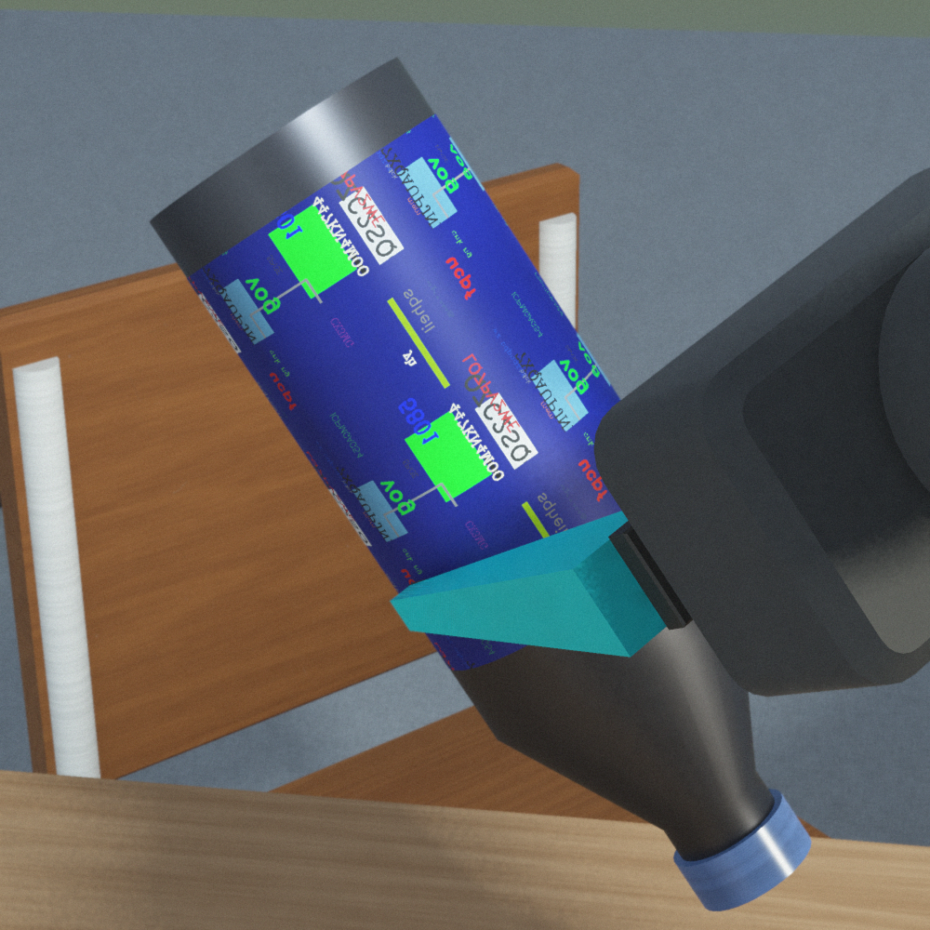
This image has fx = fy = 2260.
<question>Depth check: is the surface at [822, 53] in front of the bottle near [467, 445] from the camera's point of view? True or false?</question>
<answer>false</answer>
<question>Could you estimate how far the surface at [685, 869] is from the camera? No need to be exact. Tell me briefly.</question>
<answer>It's 0.5 m away.</answer>
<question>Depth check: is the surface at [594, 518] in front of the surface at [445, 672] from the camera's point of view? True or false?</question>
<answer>true</answer>
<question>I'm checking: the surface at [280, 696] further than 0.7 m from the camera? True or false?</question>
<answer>true</answer>
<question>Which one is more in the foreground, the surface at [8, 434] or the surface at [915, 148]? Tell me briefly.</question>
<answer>That's the surface at [8, 434].</answer>
